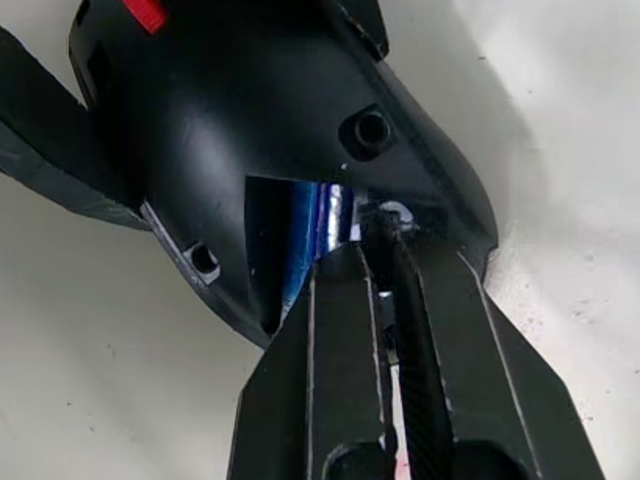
* **the surface at (451, 69)–the surface at (362, 50) distance:** 3cm.
* **the surface at (258, 35) z distance from camera:** 12cm.
* **distance from camera to the surface at (451, 69):** 13cm.
* **the surface at (310, 322) to the surface at (355, 39) dist:** 6cm.
* **the surface at (310, 322) vs the surface at (355, 39) closest:** The surface at (310, 322).
* **point-to-point distance the surface at (258, 35)–the surface at (393, 219):** 4cm.
